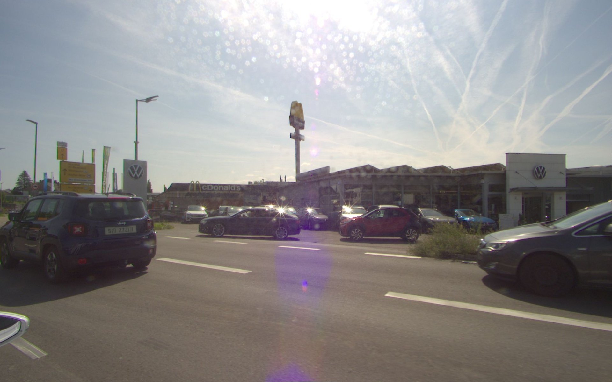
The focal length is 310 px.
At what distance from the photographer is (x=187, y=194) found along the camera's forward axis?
3699cm

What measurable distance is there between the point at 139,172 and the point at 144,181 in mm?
627

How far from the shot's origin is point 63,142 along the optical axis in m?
22.4

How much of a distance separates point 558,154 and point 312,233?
1771 cm

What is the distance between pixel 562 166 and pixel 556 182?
4.02ft

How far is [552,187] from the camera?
19.3 meters

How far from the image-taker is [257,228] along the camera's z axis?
13.9m

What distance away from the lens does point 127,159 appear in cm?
1945

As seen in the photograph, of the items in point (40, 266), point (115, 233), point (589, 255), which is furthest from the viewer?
point (40, 266)

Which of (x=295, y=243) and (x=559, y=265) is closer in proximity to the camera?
(x=559, y=265)

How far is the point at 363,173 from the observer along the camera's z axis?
69.9 feet

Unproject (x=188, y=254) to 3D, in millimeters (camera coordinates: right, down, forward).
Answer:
(-3255, 1540, 8625)

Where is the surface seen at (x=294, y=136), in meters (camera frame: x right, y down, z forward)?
(-1.44, -7.05, 37.85)

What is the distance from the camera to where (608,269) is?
4295 mm

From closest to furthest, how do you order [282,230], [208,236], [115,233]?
[115,233] → [208,236] → [282,230]

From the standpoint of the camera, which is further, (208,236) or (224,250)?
(208,236)

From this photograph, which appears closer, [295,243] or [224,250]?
[224,250]

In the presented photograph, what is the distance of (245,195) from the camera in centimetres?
3324

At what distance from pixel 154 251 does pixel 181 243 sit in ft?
16.0

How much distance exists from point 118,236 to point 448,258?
7.30 meters

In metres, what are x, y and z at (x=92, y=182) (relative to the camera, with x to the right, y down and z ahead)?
(-16.35, -1.03, 23.99)

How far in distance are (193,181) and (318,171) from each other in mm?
18478

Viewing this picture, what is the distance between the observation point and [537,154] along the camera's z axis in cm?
2088
